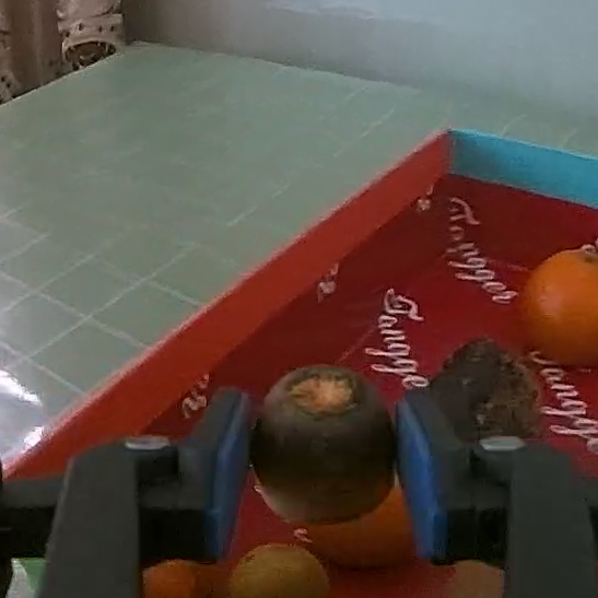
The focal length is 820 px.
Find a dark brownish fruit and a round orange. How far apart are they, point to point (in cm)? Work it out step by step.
Dark brownish fruit: pixel (320, 438), depth ≈ 12.4 cm
Round orange: pixel (575, 305), depth ≈ 26.8 cm
Offset across the image ≈ 8.5 cm
Depth offset = 26.8 - 12.4 = 14.4 cm
Total distance = √(offset across the image² + depth offset²) = √(8.5² + 14.4²) = 16.7 cm
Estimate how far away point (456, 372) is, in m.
0.224
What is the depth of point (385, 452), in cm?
12.6
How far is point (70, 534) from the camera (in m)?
0.073
